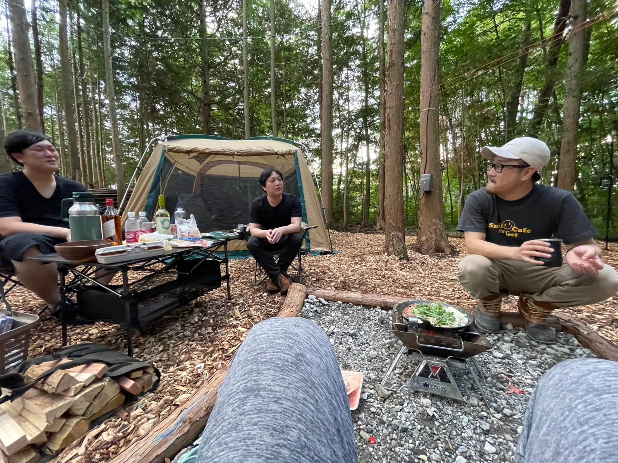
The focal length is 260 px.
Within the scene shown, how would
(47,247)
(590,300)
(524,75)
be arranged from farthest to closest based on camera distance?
(524,75) > (47,247) > (590,300)

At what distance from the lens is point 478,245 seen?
5.50ft

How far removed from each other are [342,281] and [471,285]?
1446 millimetres

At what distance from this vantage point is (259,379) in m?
0.39

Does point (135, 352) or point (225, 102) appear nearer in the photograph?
point (135, 352)

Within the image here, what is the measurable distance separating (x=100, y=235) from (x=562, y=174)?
653cm

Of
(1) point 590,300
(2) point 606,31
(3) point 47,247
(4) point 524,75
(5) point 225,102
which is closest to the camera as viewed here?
(1) point 590,300

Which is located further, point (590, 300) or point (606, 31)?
point (606, 31)

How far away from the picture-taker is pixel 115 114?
238 inches

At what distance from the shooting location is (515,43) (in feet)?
18.5

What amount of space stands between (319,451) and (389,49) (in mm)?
4749

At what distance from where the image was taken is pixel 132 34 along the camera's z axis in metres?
7.71

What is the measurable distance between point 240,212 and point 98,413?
325 centimetres

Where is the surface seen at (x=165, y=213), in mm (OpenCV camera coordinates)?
(-1142, -145, 2055)

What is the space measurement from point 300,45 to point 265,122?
3.72 meters

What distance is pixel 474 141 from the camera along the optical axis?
7.33 metres

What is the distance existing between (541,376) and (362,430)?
3.46 ft

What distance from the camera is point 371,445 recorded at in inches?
40.6

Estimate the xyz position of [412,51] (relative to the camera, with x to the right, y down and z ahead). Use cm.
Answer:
(312, -542, 775)

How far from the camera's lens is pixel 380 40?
24.2 feet

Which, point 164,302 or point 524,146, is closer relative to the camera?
point 524,146

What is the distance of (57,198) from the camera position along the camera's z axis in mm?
2096

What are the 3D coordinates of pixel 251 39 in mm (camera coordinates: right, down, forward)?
(-2189, -7276, 9781)
